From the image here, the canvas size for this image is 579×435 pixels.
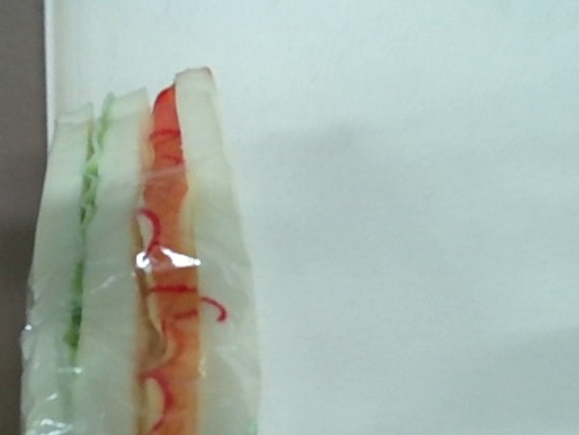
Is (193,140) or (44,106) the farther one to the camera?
(44,106)

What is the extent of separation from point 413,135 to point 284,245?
74 millimetres

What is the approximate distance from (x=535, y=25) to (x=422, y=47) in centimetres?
4.9

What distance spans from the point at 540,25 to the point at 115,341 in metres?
0.240

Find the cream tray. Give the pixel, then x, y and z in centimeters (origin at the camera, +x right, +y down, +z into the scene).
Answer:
(427, 179), at (6.1, -1.6, 28.0)

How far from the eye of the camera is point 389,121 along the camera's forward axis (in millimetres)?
274

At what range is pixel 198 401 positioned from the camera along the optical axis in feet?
0.354

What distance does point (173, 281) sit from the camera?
0.117 metres

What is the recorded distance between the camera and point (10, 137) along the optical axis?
0.256 meters

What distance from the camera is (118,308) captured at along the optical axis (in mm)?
112

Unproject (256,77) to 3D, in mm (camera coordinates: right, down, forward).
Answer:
(-15, -59, 264)

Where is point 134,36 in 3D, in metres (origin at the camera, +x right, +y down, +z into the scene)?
(-0.066, -0.076, 0.254)

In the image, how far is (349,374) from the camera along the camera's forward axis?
0.292 meters

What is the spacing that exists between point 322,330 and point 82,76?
0.514 feet

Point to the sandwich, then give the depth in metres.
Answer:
(142, 338), 0.110 metres

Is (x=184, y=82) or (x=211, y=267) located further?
(x=184, y=82)

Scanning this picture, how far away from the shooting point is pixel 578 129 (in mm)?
285

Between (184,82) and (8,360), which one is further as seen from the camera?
(8,360)

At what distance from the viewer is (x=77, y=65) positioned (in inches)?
9.96
